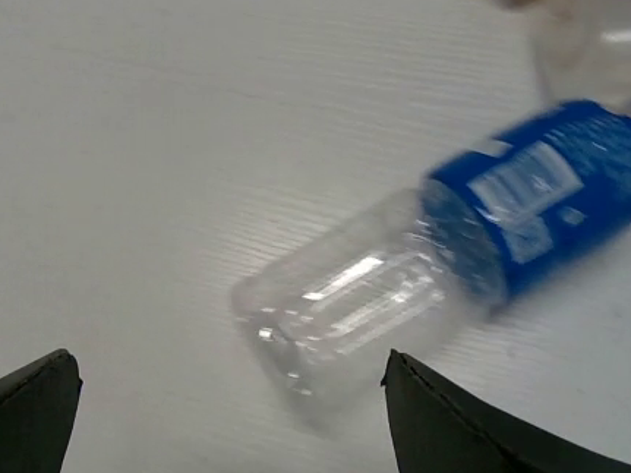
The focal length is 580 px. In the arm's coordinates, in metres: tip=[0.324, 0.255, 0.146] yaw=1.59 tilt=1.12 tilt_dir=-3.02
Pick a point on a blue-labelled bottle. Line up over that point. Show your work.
Blue-labelled bottle: pixel (422, 265)
Going straight down, the gripper lands at: (299, 397)
Offset right in the image ≈ 0.060 m
Offset up in the image ≈ 0.061 m
Image right, in the arm's axes = (cos(yaw), sin(yaw)) = (cos(1.59), sin(1.59)) = (-0.019, 1.000)
Image up, in the arm's axes = (-sin(yaw), cos(yaw)) = (-1.000, -0.019)
Move = offset right · image right + offset up · image up = 0.060 · (-0.019, 1.000) + 0.061 · (-1.000, -0.019) = (-0.062, 0.059) m
Goal = tip + move = (0.324, 0.255) + (-0.062, 0.059) = (0.262, 0.314) m
Distance to move = √((-0.062)² + 0.059²) = 0.086 m
Lined up to begin with (within 0.02 m)? 0.086 ≥ 0.02, so no
